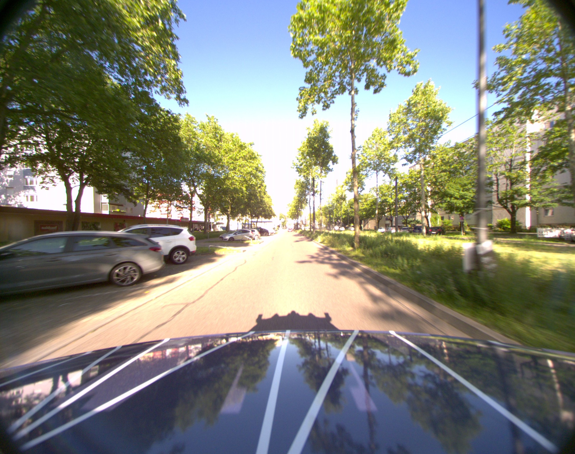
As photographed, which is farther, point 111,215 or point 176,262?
point 111,215

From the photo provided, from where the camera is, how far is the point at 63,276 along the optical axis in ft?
15.1

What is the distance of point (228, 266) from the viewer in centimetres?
917

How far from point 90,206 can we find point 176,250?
124 ft

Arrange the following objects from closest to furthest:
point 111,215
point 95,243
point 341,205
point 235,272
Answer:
1. point 95,243
2. point 235,272
3. point 111,215
4. point 341,205

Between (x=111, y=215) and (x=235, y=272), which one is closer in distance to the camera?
(x=235, y=272)

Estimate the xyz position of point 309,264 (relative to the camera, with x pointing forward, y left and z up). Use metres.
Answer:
(8.85, -0.92, -1.55)

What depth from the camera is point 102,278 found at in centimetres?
507

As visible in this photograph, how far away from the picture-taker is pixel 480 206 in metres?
3.35

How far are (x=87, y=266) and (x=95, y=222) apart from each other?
119 feet

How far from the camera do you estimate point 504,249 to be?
11051 mm

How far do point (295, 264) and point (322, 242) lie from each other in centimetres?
875

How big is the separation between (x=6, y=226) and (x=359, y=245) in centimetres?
3494

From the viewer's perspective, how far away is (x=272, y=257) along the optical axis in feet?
37.3

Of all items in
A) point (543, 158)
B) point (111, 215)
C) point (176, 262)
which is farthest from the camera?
point (111, 215)

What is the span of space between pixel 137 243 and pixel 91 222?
35549mm

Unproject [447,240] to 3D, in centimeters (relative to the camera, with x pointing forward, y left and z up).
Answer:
(1603, -1263, -90)

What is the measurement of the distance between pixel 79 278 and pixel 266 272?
199 inches

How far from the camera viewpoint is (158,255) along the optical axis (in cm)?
607

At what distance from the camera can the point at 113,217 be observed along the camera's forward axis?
106 feet

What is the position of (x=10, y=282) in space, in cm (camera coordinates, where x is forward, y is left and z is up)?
(410, 565, -109)

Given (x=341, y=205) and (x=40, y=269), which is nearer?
(x=40, y=269)

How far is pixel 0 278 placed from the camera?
4.03 m
